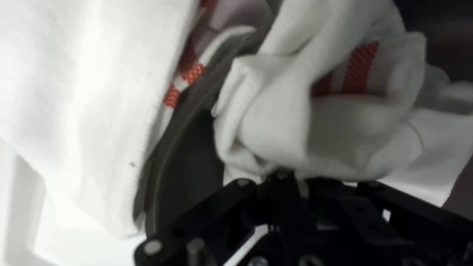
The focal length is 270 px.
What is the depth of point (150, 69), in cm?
13.1
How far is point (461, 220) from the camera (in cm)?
10.1
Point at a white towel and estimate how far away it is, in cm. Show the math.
Location: (316, 111)
Endpoints: (225, 82), (453, 106)
Apparent size = √((453 - 225)² + (106 - 82)²) = 229 px
Actual size ≈ 11.8 cm
Depth = focal length · actual size / apparent size = 270 · 11.8 / 229 = 13.9 cm
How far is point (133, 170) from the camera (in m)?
0.142
